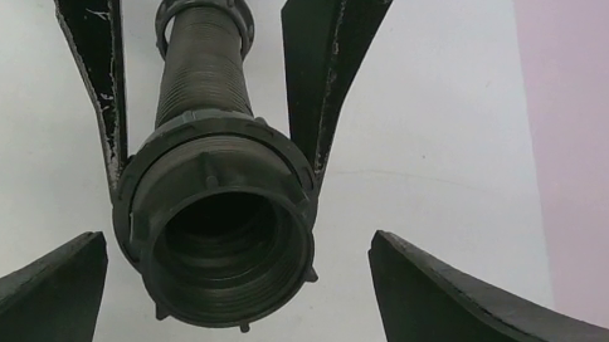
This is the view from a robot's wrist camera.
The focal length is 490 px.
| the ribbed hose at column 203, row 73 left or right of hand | left |
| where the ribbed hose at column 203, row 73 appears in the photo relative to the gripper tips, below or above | above |
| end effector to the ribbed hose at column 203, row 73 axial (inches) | 3.2 |
